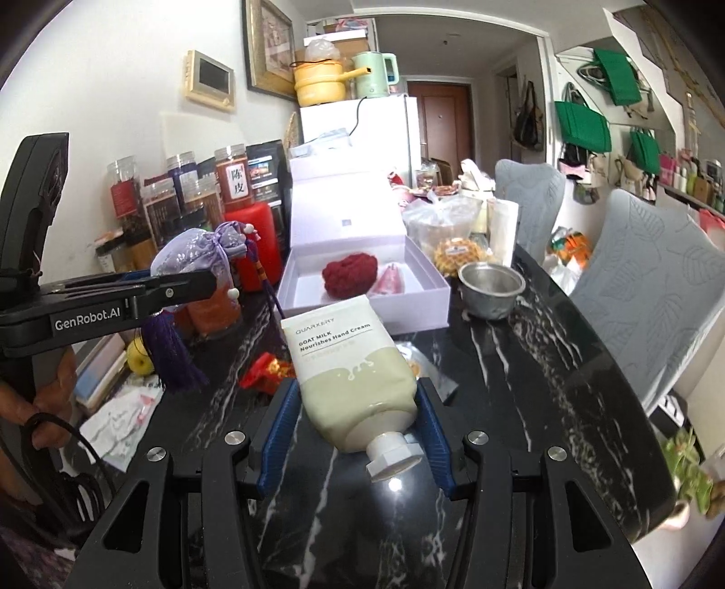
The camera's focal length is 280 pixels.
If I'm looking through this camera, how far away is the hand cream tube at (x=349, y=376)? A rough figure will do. 12 cm
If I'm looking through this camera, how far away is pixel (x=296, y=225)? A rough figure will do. 54 cm
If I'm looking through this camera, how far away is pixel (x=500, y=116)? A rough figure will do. 238 cm
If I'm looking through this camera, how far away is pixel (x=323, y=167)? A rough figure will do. 60 cm
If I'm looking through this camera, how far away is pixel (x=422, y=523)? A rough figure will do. 16 cm
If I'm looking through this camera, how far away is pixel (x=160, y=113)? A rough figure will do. 38 cm
